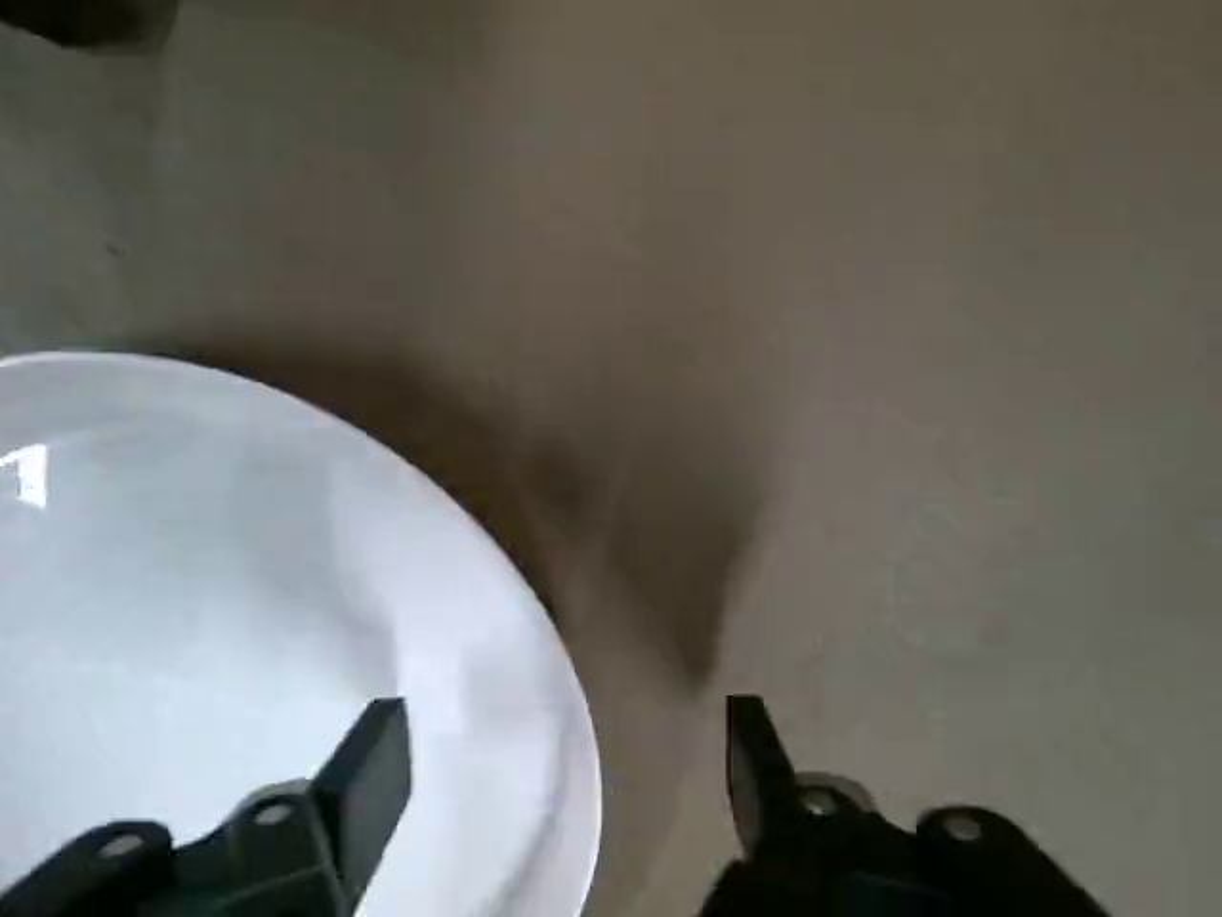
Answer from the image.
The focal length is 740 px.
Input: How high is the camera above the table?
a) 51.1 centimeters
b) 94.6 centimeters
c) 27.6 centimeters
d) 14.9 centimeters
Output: d
